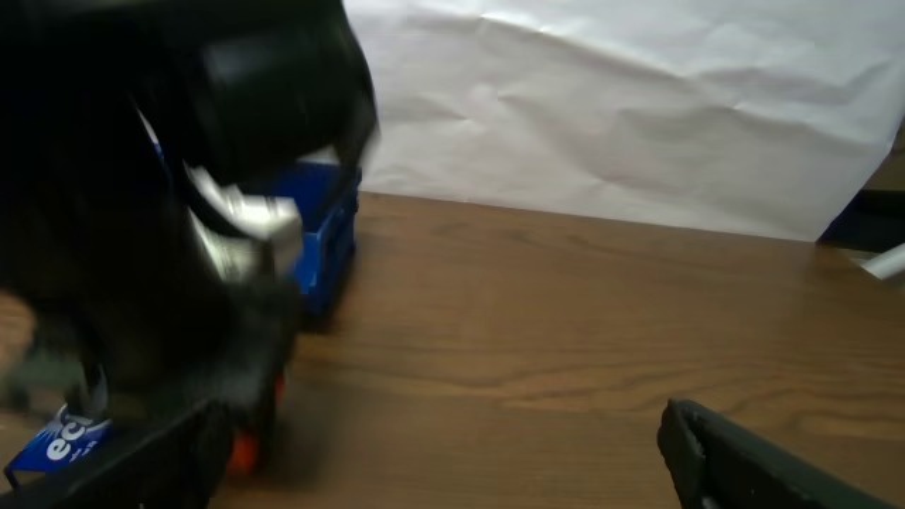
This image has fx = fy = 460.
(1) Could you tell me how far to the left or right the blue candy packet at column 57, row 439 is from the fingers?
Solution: 0.204 metres to the left
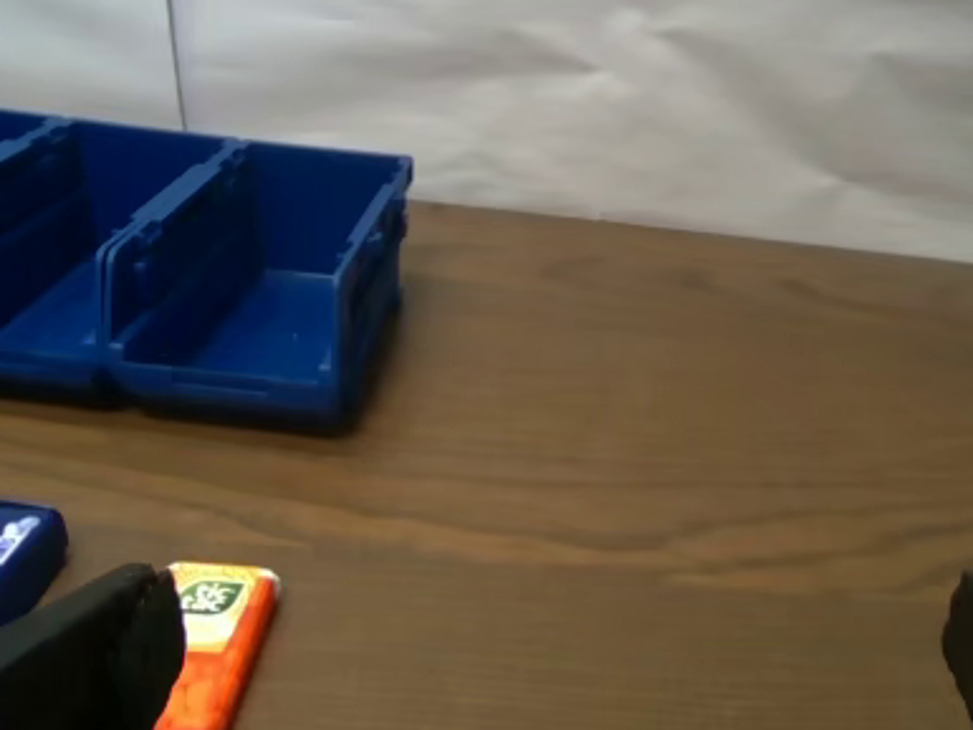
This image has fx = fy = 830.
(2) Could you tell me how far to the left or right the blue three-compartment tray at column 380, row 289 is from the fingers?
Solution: 0.101 metres to the left
